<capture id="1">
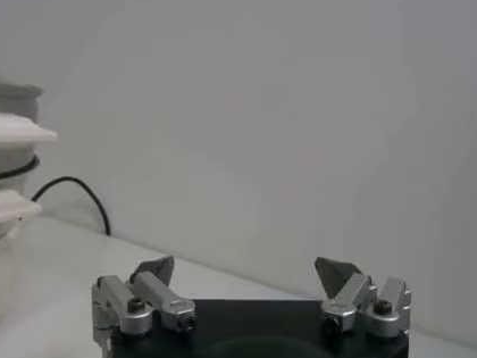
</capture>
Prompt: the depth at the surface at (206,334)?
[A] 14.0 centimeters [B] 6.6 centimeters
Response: A

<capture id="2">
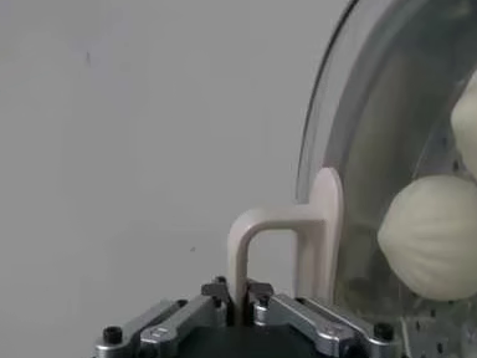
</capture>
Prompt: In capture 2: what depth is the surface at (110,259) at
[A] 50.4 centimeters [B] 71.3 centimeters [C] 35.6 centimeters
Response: A

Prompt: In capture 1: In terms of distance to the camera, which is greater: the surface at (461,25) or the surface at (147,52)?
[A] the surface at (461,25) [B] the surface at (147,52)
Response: B

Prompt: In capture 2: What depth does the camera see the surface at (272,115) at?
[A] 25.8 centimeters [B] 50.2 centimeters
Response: B

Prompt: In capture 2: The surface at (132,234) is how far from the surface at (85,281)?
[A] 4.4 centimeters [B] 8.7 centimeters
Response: B

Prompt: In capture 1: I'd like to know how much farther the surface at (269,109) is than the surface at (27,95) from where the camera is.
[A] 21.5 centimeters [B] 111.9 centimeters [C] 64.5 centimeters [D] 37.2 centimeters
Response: A

